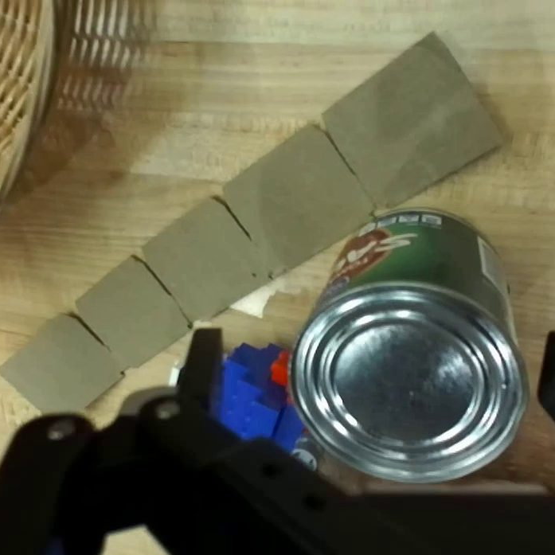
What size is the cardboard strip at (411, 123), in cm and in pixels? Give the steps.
Actual size: about 4.9 cm
Edge pixels: (348, 165), (470, 85)
Size in the image = sqrt((470 - 348)^2 + (165 - 85)^2) = 146 px
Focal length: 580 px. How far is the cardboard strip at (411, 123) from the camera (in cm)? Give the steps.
Depth = focal length * actual size / size in the image = 580 * 4.9 / 146 = 19.5 cm
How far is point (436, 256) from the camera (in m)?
0.169
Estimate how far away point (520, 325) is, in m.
0.229
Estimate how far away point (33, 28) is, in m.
0.230
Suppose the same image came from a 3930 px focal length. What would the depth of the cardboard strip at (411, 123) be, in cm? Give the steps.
Depth = focal length * actual size / size in the image = 3930 * 4.9 / 146 = 131.9 cm
